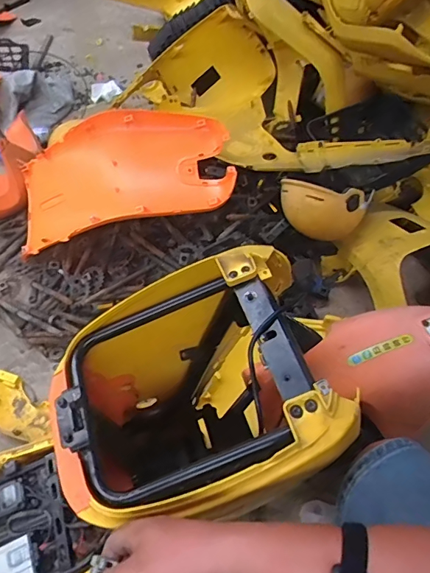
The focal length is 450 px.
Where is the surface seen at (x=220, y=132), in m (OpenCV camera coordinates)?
(0.014, -0.400, 1.175)

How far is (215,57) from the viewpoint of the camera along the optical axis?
1.48 meters

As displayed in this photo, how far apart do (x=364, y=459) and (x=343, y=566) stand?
0.450ft

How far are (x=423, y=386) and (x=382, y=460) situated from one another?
0.27m

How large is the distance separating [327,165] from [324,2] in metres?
0.46

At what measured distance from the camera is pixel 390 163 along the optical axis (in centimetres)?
128.3

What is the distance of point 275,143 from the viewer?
1.23 metres

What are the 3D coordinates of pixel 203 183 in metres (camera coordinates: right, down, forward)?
(-0.031, -0.275, 1.212)

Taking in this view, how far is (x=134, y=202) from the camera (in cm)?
116.3

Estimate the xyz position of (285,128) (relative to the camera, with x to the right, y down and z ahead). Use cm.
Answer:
(22.7, -50.9, 146.0)

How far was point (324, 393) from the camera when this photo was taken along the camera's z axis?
46.4 centimetres

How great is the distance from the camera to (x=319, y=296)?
1208 millimetres

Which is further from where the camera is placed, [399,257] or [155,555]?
[399,257]

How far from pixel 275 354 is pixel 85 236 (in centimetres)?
91.1

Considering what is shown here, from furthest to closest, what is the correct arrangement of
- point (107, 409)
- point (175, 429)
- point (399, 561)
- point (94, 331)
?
point (175, 429)
point (107, 409)
point (94, 331)
point (399, 561)

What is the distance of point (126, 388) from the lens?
73.8cm

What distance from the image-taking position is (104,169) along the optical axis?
1.19m

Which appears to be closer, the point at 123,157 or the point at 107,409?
the point at 107,409

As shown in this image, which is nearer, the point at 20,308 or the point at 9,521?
the point at 9,521

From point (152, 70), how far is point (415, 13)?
30.42 inches

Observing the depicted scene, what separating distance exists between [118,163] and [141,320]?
0.72 meters

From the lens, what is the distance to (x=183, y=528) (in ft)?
1.31

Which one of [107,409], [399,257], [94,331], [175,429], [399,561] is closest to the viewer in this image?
[399,561]
